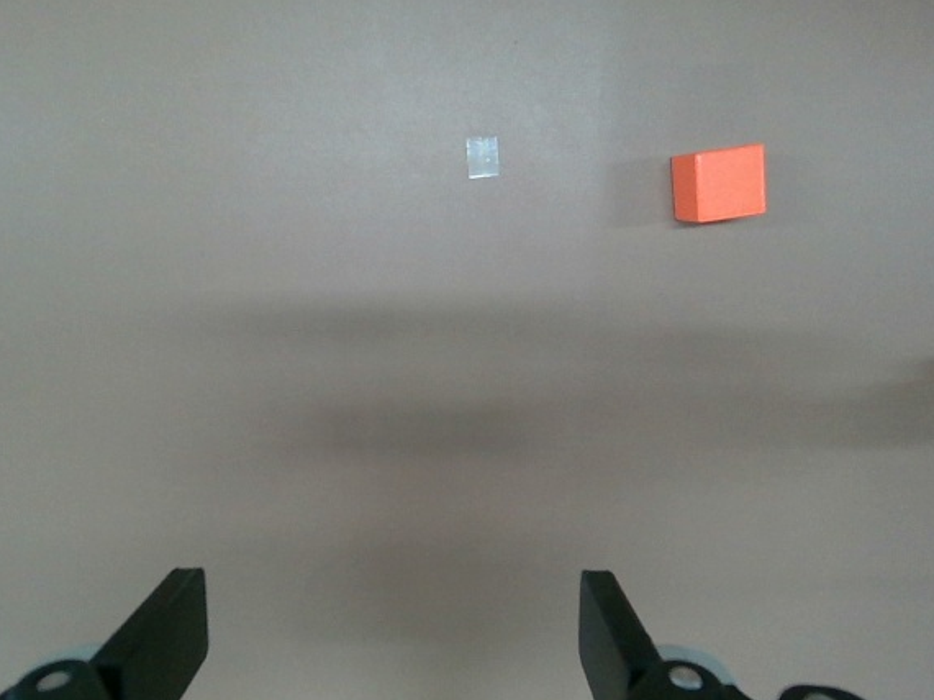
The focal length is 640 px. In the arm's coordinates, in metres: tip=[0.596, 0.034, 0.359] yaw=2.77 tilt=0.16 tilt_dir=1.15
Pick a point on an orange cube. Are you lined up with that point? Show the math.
Orange cube: pixel (718, 182)
Spot straight below the gripper: (424, 312)
Gap right in the image ≈ 0.213 m
Gap up in the image ≈ 0.100 m
Image right, in the arm's axes = (cos(yaw), sin(yaw)) = (cos(2.77), sin(2.77)) = (-0.932, 0.363)
Image up, in the arm's axes = (-sin(yaw), cos(yaw)) = (-0.363, -0.932)
Move = gap right · image right + gap up · image up = 0.213 · (-0.932, 0.363) + 0.100 · (-0.363, -0.932) = (-0.235, -0.016) m
Target = tip + move = (0.596, 0.034) + (-0.235, -0.016) = (0.361, 0.018) m
Distance to move = √((-0.235)² + (-0.016)²) = 0.236 m
Lined up (within 0.02 m)? 0.236 ≥ 0.02, so no
